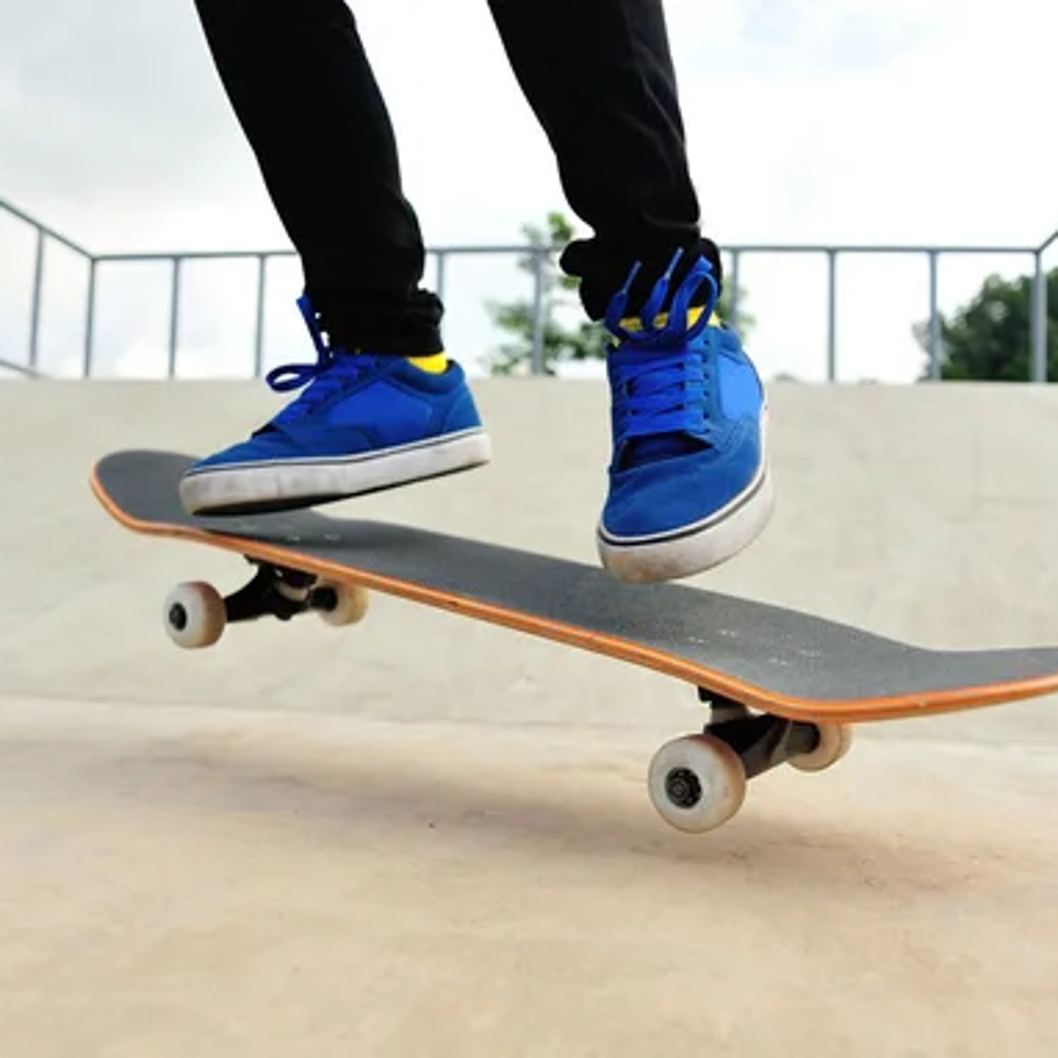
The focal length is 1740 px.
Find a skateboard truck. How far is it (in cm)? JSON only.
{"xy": [258, 602], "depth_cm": 148.8}
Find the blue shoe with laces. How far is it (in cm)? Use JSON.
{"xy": [682, 438], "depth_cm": 119.7}
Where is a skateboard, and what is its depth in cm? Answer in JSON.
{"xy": [591, 610], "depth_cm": 127.8}
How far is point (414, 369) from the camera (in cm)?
135.8
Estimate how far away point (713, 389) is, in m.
1.22
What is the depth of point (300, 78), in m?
1.30
